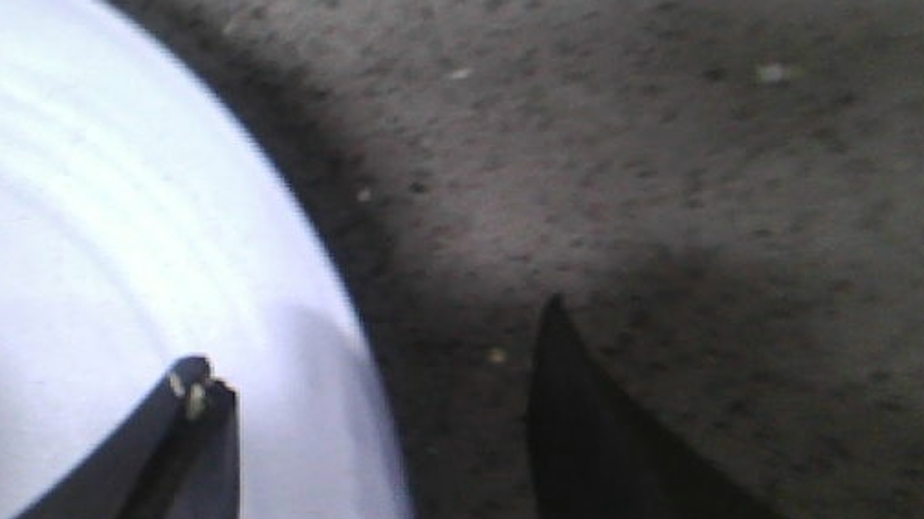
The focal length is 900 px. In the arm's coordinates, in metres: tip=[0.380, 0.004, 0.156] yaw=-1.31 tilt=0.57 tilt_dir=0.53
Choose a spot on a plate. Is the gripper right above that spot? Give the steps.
Plate: at (28, 217)
Going straight down, the gripper lands at: (392, 412)
Gap right in the picture ≈ -0.071 m
Gap up in the picture ≈ 0.033 m
Picture right, in the arm's axes = (cos(yaw), sin(yaw)) = (cos(-1.31), sin(-1.31)) = (0.258, -0.966)
Picture up, in the arm's axes = (-sin(yaw), cos(yaw)) = (0.966, 0.258)
Move = gap right * picture right + gap up * picture up = -0.071 * (0.258, -0.966) + 0.033 * (0.966, 0.258) = (0.014, 0.077) m
Goal = tip + move = (0.380, 0.004) + (0.014, 0.077) = (0.394, 0.081) m
Length of the move = sqrt(0.014^2 + 0.077^2) = 0.078 m
Lined up (within 0.02 m)? 0.078 >= 0.02, so no
